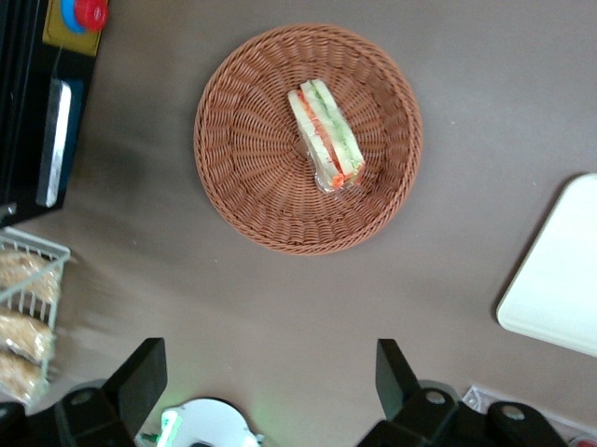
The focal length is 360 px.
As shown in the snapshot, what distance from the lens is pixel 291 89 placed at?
18.76 inches

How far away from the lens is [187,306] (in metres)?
0.62

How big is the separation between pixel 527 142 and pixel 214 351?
0.60 m

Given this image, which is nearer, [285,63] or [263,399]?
[285,63]

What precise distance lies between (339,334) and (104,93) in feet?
1.70

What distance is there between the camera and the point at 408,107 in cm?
43.4

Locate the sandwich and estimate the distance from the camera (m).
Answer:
(324, 137), 0.416 m

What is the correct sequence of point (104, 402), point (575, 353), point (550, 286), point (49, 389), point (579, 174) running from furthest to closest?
point (49, 389), point (575, 353), point (550, 286), point (579, 174), point (104, 402)

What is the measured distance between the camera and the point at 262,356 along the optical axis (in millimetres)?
643

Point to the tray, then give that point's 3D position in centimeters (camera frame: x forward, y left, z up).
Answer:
(560, 278), at (55.5, -40.0, -7.8)

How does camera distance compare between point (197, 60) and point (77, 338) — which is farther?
point (77, 338)

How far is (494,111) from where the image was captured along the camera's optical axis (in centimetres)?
48.5

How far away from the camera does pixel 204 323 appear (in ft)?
2.06

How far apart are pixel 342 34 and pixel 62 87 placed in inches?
12.81

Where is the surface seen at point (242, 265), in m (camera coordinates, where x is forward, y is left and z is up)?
(0.586, 0.094, -0.061)

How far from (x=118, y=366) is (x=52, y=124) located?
1.509 ft

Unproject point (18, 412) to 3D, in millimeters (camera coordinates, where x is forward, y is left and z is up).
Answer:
(99, 77, -50)

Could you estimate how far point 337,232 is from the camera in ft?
1.69

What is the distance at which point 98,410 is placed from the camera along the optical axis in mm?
100
